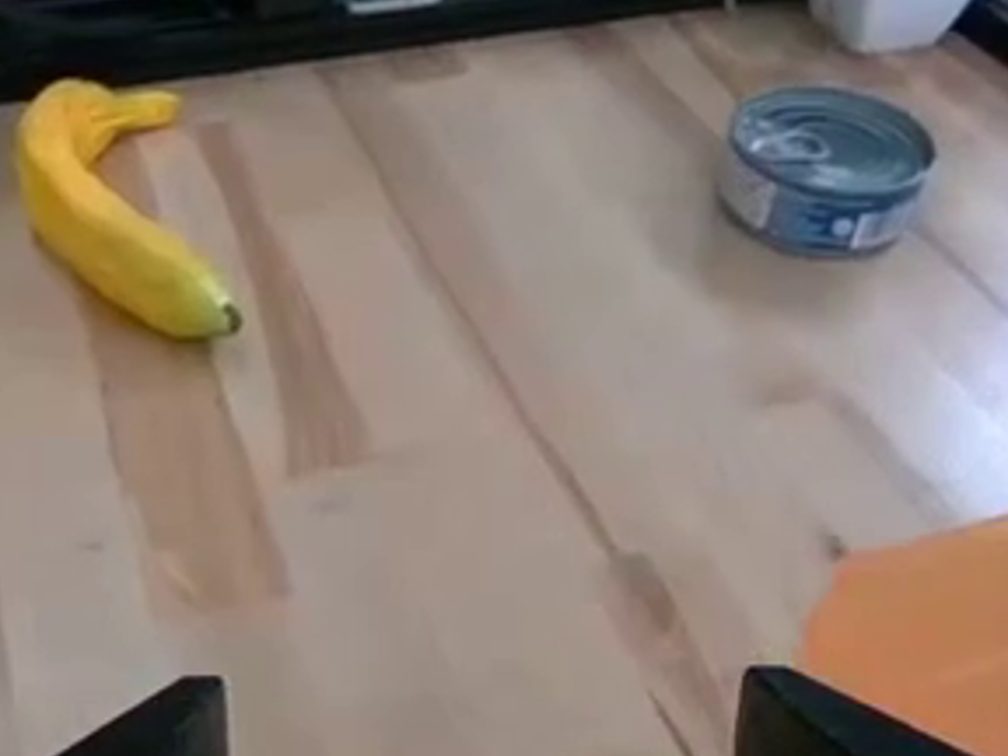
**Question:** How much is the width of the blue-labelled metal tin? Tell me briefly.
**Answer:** Roughly 7.7 cm.

